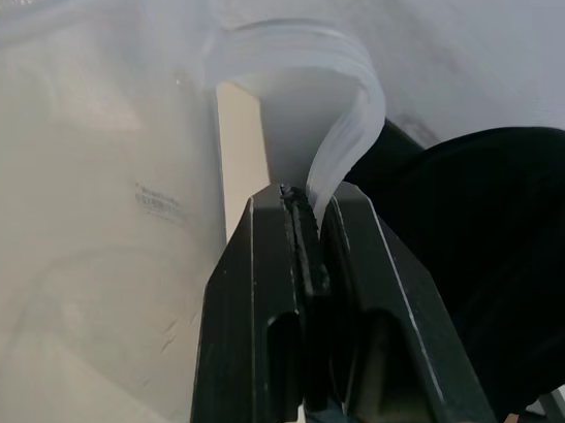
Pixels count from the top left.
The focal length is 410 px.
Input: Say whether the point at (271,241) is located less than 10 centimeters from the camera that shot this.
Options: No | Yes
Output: Yes
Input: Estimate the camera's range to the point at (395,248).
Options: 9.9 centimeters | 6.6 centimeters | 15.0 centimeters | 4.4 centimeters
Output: 6.6 centimeters
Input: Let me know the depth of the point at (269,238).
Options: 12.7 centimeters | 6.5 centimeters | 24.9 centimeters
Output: 6.5 centimeters
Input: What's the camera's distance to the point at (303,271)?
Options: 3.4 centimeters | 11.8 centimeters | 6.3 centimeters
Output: 6.3 centimeters
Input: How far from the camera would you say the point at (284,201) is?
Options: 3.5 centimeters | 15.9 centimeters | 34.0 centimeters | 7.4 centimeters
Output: 7.4 centimeters
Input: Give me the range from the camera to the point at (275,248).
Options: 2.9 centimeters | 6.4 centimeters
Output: 6.4 centimeters
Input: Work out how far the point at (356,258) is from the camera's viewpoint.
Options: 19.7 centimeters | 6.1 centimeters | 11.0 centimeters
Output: 6.1 centimeters
